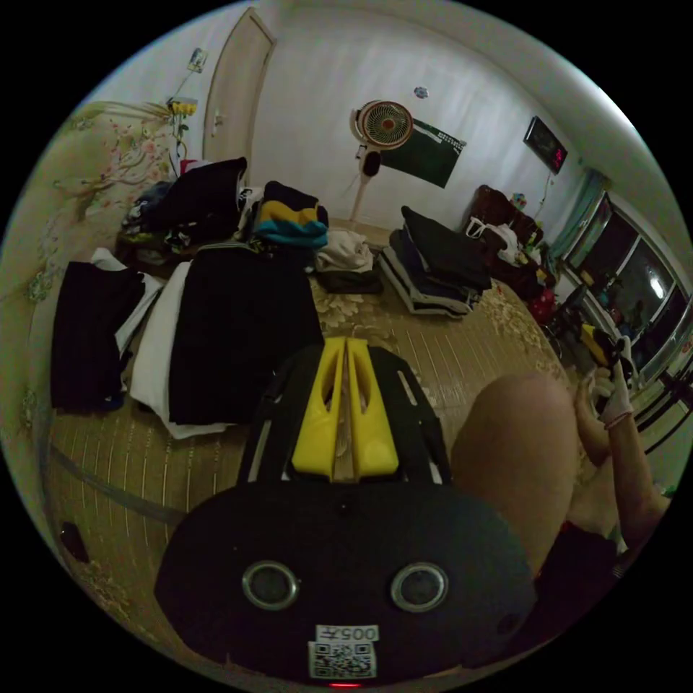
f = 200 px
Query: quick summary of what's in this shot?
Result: A fisheye view over a gripper with yellow jaws shows piles of folded clothes in a room with a fan by the wall and a person's bare leg at the right.
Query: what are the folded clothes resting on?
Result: They're on a wide tan surface with a striped and floral pattern, like a bed cover or mat.
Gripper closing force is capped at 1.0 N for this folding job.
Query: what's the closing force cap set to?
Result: The closing force cap is 1.0 N.
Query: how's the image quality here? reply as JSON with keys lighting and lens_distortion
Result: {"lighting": "dim indoor", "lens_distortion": "strong fisheye"}
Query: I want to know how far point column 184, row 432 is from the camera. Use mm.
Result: 246 millimeters
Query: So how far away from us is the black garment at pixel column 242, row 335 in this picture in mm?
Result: 314 millimeters
